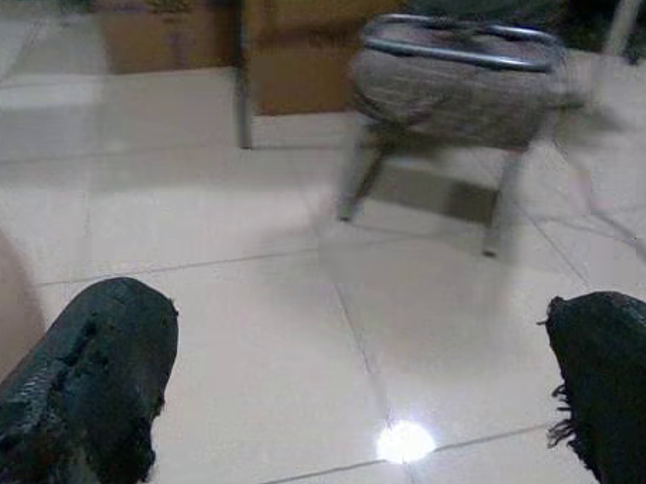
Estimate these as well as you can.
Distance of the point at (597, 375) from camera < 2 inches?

no

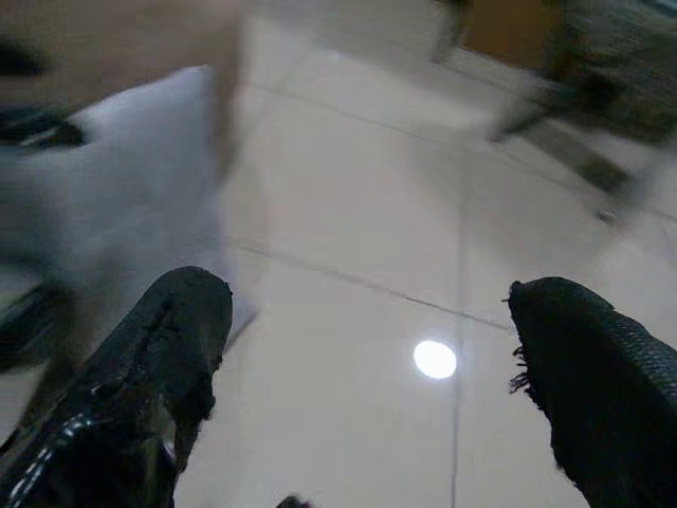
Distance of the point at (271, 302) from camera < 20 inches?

no

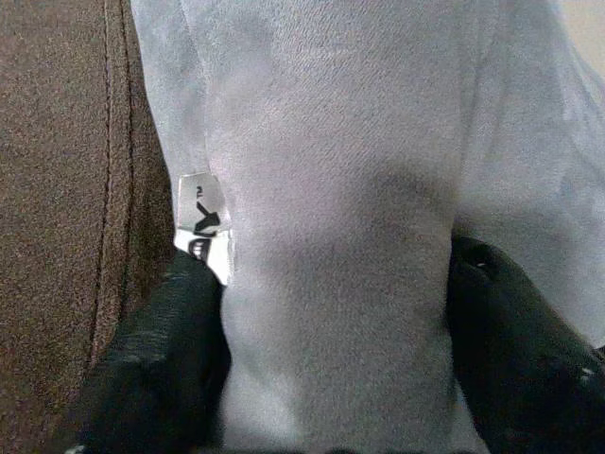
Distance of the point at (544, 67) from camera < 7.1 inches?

yes

